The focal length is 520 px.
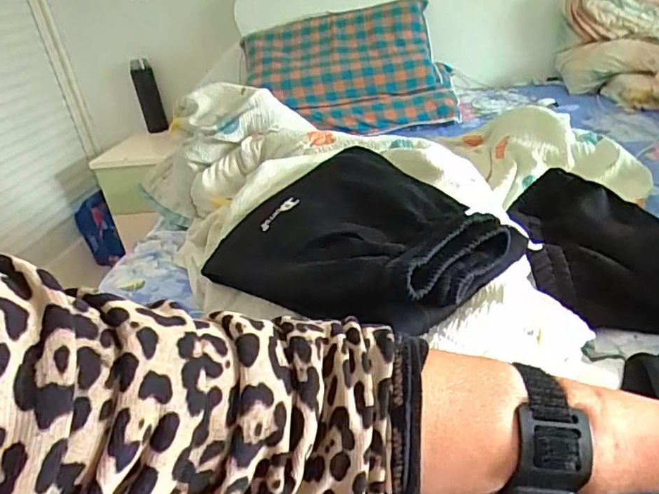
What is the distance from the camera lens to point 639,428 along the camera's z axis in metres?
0.25

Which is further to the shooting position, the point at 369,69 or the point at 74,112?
the point at 74,112

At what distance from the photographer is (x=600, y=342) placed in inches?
25.10

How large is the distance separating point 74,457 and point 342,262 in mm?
348

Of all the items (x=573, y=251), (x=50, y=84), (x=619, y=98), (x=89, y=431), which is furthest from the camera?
(x=50, y=84)

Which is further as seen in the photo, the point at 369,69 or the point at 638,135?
the point at 369,69

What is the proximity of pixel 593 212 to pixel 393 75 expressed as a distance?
1086 mm

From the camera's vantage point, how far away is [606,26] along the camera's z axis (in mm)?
1637

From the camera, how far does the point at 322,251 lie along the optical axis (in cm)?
53.8

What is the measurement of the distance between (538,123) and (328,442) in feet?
3.45

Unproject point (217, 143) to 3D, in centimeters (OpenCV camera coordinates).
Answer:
(-20.7, -19.2, 98.7)

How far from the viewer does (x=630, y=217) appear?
740 mm

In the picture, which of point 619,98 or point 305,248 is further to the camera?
point 619,98

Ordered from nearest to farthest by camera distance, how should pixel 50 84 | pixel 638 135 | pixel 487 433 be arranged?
pixel 487 433 < pixel 638 135 < pixel 50 84

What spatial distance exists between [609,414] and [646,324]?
43.5 cm

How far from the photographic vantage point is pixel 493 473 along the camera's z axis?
24.8 cm

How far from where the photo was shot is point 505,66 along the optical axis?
2338 millimetres

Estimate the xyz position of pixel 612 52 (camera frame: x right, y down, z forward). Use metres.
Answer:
(0.939, -0.645, 1.679)

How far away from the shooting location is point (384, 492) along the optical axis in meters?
0.24

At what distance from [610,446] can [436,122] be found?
4.746 ft

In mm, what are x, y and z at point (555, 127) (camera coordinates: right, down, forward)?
(480, -253, 1084)

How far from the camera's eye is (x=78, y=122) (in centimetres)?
216.9
